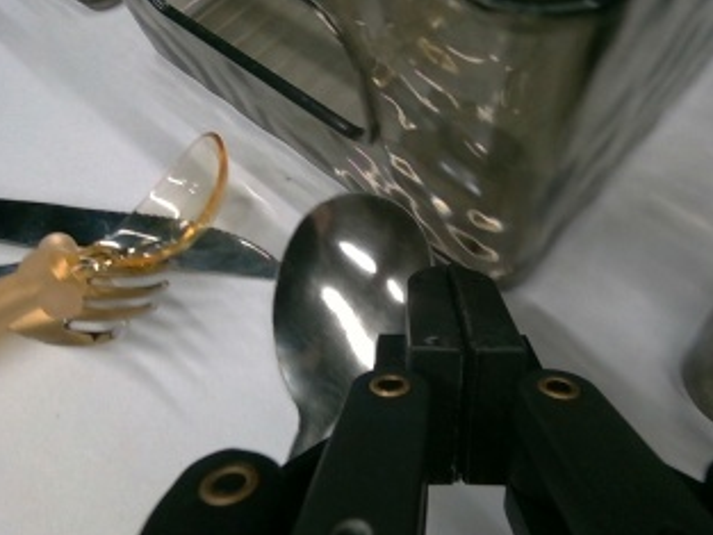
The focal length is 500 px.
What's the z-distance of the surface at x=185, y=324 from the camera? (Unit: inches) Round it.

5 in

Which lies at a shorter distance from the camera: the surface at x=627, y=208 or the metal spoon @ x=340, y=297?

the metal spoon @ x=340, y=297

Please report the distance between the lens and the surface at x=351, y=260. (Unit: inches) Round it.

4 in

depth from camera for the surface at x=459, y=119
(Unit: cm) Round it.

7 cm

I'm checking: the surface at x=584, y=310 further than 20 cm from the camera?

no

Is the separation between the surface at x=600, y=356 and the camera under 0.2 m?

yes

